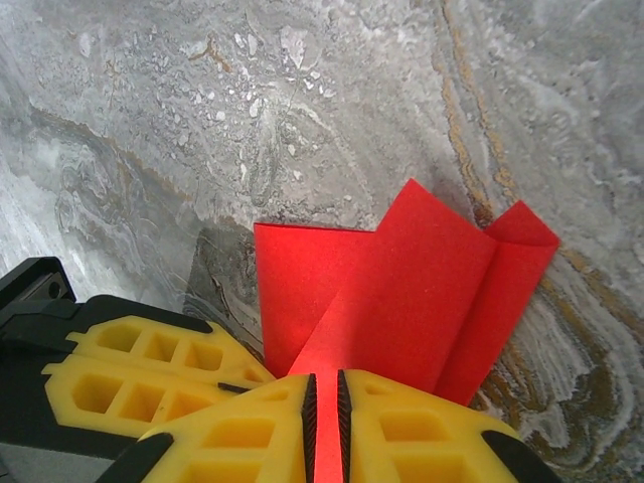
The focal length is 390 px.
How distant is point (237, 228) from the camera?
12.7cm

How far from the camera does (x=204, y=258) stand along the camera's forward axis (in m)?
0.14

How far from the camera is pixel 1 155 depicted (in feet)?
0.93

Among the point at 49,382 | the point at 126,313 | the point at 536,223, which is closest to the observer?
the point at 536,223

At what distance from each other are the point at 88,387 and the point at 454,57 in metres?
0.12

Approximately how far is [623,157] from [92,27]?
0.20 meters

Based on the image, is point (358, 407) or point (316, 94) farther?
point (316, 94)

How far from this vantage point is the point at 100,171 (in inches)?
7.27

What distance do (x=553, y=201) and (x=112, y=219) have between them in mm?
182

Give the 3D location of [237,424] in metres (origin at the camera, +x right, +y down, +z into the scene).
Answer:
(-0.016, 0.033, 0.071)

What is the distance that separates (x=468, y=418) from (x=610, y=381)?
2.7 centimetres

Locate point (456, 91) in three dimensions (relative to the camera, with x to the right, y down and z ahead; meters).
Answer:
(0.026, -0.030, 0.077)

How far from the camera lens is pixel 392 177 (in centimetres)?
8.9

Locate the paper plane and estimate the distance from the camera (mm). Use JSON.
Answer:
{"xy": [423, 283], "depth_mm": 82}

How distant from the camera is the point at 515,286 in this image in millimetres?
74

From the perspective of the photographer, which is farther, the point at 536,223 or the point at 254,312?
the point at 254,312

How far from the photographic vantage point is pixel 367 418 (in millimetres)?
68

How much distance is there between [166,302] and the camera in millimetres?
165
